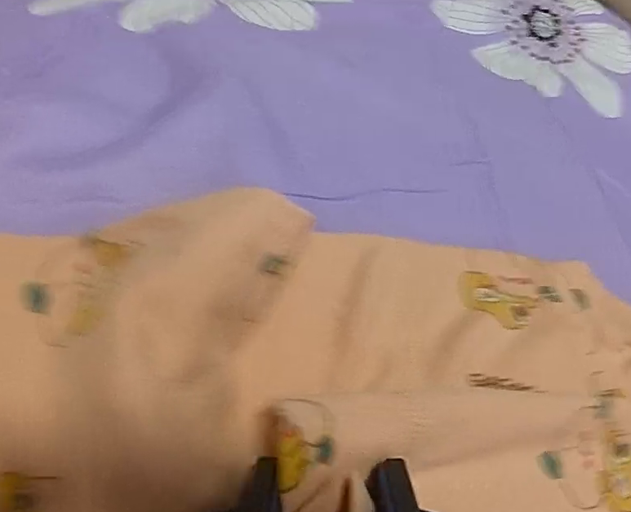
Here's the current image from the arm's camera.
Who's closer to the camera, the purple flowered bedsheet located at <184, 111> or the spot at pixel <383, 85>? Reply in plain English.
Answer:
That's the purple flowered bedsheet located at <184, 111>.
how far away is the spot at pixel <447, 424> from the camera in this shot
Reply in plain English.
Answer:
Looks like 136 millimeters.
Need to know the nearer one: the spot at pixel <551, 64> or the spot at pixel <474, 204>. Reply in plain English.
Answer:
The spot at pixel <474, 204> is nearer the lens.
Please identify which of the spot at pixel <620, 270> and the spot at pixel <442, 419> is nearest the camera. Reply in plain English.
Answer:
Closer: the spot at pixel <442, 419>
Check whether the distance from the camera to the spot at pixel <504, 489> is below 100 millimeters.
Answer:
No
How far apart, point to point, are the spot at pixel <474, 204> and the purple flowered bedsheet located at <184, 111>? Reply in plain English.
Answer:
Best guess: 140 millimeters.
